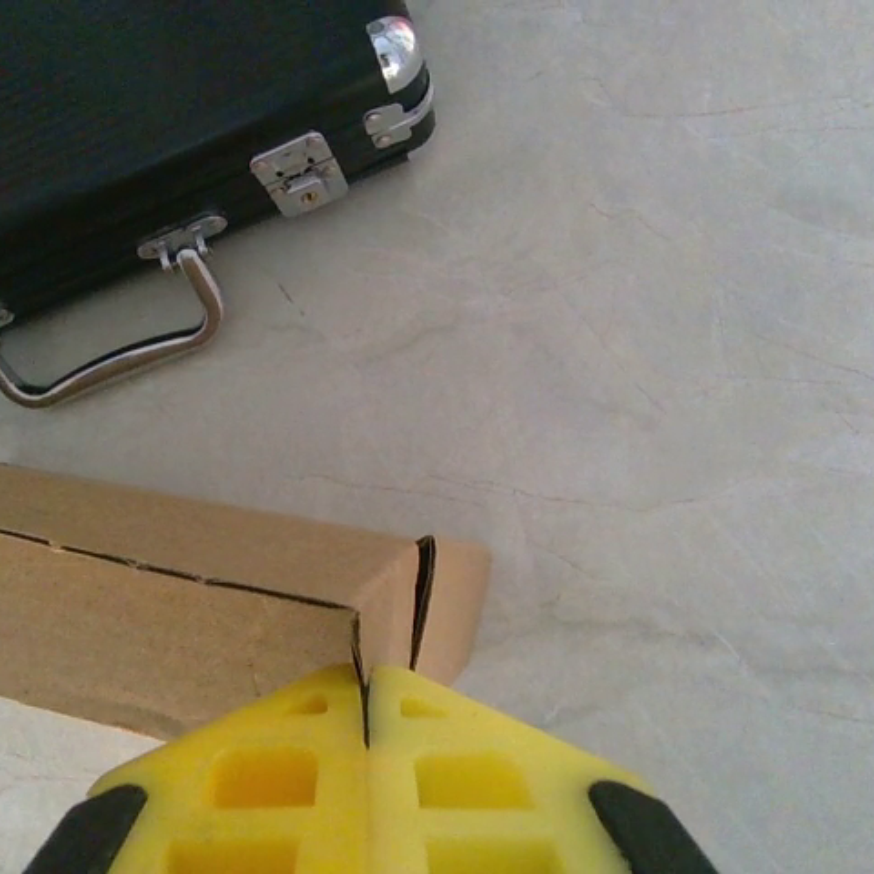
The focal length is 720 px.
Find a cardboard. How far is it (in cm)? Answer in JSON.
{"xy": [141, 610], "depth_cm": 11.2}
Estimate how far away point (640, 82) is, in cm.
26.4
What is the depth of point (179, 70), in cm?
23.3
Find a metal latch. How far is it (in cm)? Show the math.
Pixel: (303, 177)
Edges: (268, 190), (336, 160)
Apparent size = sqrt((336 - 268)**2 + (190 - 160)**2) = 74 px
Physical size ~ 2.6 cm
Depth = focal length * physical size / apparent size = 720 * 2.6 / 74 = 25.3 cm
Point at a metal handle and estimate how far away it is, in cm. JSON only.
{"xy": [130, 359], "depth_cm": 28.5}
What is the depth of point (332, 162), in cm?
25.1
